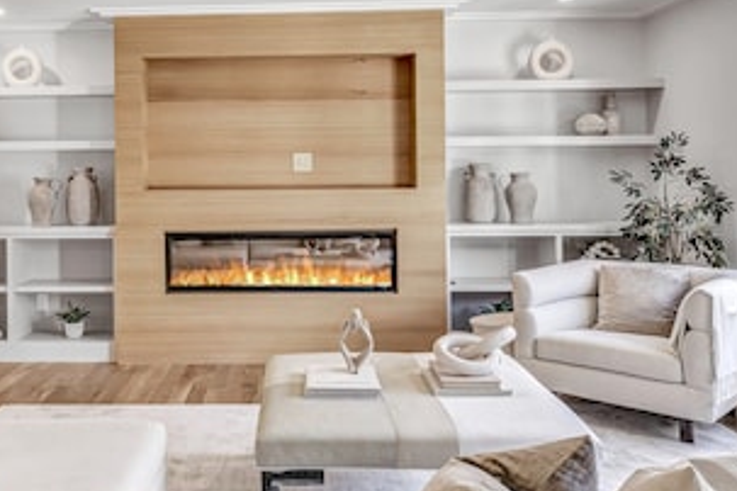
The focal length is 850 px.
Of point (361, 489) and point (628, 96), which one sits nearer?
point (361, 489)

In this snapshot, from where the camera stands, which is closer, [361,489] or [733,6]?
[361,489]

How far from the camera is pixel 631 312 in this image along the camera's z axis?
14.9 feet

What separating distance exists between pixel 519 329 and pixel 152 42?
3.03 m

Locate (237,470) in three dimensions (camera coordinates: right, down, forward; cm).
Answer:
(-55, 93, 346)

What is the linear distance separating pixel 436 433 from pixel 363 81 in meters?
3.64

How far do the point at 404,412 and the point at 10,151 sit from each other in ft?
14.2

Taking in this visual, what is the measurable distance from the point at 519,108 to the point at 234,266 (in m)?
2.33

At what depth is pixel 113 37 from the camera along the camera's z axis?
19.4 feet

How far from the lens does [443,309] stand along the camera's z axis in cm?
567

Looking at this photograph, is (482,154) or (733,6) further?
(482,154)

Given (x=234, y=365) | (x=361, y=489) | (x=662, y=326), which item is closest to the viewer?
(x=361, y=489)

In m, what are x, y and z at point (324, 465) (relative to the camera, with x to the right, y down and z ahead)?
(-0.14, 0.68, 2.62)

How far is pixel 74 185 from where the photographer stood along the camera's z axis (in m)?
5.79

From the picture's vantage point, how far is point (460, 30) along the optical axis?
20.1 ft

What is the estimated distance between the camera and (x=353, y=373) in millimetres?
3296

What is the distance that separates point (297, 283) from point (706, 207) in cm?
251

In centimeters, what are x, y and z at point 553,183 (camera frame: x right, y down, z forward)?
(130, -44, 626)

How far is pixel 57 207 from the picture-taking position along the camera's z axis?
5.98 meters

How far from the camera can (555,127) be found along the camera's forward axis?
20.5 feet

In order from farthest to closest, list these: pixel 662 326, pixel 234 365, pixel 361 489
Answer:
1. pixel 234 365
2. pixel 662 326
3. pixel 361 489

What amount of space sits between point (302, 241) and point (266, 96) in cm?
106

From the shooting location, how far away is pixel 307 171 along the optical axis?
588cm
